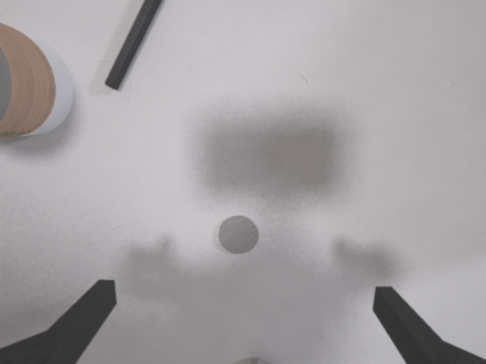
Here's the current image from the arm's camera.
Question: How far does the coin at column 238, row 234 lie from the point of view of this shot?
Answer: around 6.5 inches

Question: Compute the depth of point column 306, row 256 in camera coordinates.
Answer: around 6.8 inches

Question: Does point column 341, row 314 appear closer to the camera than point column 434, row 119 in this picture?
Answer: no

Question: Between point column 369, row 30 and point column 13, row 341, how much farther out is the latter?
Answer: around 1.4 inches

Question: How far is the coin at column 238, row 234 away from point column 306, row 256?
Answer: around 1.7 inches

Question: What is the Euclidean distance between point column 122, row 225 and point column 341, row 314?
Answer: around 5.8 inches

Question: How far from the camera would you say point column 338, row 347 is?
Answer: around 7.4 inches

